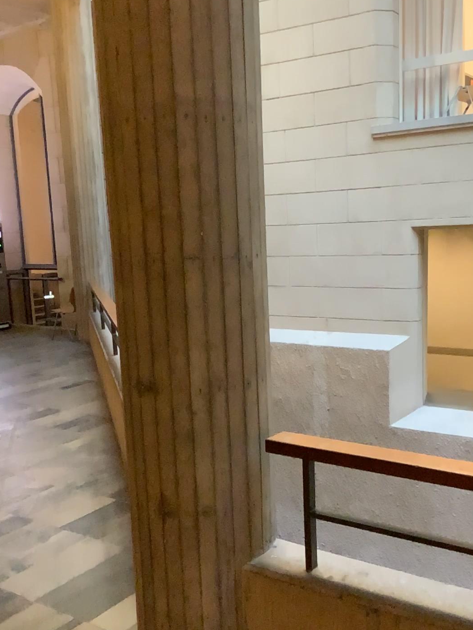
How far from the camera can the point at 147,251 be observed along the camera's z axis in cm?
229

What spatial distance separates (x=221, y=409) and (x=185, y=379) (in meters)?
0.16

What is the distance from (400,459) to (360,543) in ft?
1.46

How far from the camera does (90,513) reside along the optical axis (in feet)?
13.3

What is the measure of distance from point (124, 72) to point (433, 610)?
6.20ft

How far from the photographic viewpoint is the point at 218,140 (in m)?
2.25

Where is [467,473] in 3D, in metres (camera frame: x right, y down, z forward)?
(0.68, 0.47, 2.08)

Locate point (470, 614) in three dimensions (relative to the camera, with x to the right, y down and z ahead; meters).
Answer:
(0.68, 0.87, 2.04)

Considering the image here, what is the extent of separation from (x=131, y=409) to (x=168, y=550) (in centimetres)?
52

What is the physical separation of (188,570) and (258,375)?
0.71 m

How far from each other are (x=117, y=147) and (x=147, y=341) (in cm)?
64

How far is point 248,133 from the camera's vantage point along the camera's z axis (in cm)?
239

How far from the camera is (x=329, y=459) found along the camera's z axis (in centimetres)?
231

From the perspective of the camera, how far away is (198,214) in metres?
2.26

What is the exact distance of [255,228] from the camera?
7.89 feet

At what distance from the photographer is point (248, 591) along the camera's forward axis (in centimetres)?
246

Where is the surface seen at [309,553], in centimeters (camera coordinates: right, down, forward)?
(25, 81, 240)

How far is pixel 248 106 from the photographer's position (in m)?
2.38
